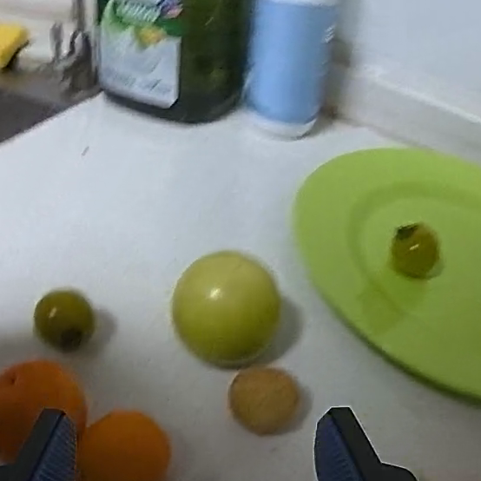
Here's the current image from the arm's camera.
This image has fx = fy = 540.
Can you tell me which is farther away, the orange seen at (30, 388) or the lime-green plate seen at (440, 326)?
the lime-green plate
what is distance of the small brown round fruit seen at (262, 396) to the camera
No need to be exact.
roughly 20 centimeters
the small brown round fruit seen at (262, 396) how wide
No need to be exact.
roughly 3 centimeters
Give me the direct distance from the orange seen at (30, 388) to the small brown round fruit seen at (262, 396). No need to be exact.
roughly 9 centimeters
